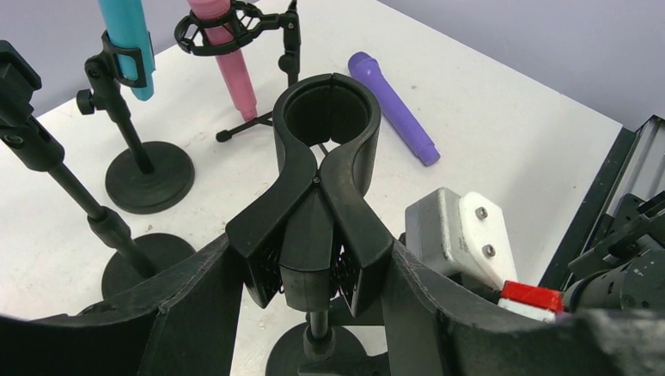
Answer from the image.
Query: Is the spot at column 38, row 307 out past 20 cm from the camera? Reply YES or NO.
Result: YES
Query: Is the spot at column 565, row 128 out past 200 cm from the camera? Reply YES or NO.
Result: NO
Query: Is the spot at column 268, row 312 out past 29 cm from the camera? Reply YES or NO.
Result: YES
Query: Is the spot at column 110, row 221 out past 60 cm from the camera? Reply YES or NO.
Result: NO
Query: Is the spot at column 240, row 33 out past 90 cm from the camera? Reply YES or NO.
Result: NO
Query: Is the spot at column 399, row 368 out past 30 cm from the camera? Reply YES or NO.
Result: NO
